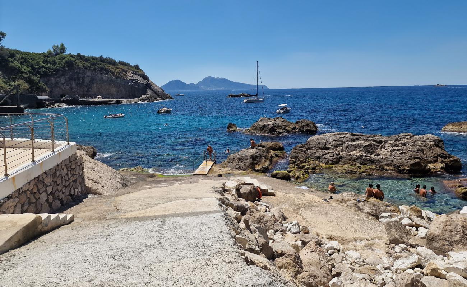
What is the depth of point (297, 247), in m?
7.336
